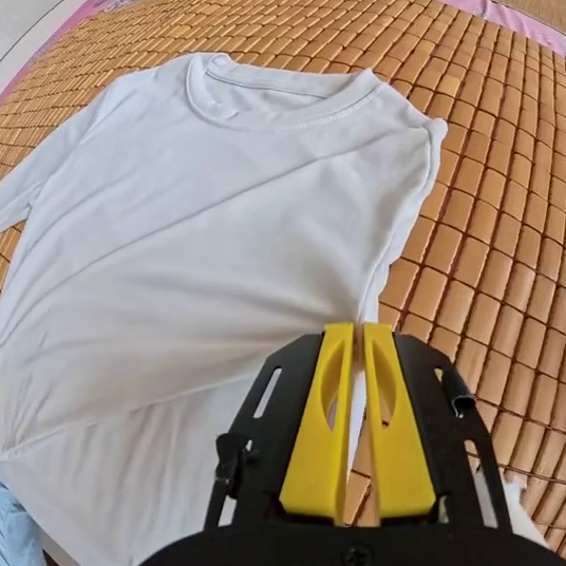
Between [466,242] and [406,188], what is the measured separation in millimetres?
63

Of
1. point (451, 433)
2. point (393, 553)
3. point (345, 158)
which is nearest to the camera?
point (393, 553)

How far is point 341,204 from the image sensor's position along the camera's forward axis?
8.87 inches

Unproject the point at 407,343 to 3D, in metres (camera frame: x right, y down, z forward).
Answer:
(0.042, 0.020, 0.093)

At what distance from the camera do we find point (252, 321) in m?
0.21

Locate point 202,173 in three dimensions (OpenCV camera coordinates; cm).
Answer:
(-7.7, -10.0, 26.7)

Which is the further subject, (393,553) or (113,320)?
(113,320)

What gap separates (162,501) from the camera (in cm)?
18.4

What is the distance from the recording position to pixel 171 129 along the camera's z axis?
0.30 metres

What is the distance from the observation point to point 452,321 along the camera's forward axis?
0.19 m

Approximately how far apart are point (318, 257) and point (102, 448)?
0.24 m

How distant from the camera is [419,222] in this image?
0.21 m

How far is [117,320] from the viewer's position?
0.770ft

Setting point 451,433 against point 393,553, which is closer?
point 393,553

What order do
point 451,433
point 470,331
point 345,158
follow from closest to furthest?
point 451,433 < point 470,331 < point 345,158

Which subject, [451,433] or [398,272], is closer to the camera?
[451,433]

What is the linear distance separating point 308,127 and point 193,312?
7.39 inches

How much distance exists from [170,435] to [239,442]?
0.529 feet

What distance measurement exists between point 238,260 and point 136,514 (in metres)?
0.22

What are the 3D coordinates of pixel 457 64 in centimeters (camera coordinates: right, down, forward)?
(18.7, -27.3, 26.4)

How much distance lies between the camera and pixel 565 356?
0.513 ft

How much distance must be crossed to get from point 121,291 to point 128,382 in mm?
76

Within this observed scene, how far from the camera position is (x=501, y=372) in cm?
16.7
